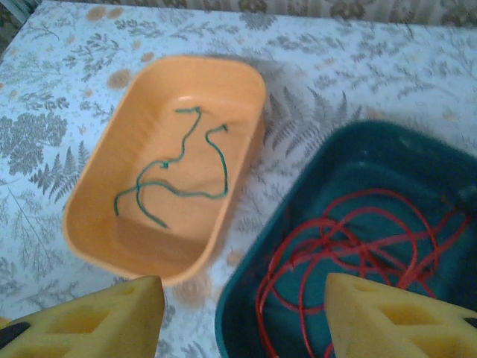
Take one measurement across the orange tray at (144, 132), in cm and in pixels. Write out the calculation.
Physical size ≈ 24.2 cm
Edges: (124, 276), (208, 58)
Size in the image = √((208 - 124)² + (276 - 58)²) = 234 px
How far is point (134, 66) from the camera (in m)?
0.442
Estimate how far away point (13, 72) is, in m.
0.494
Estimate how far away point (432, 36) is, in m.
0.361
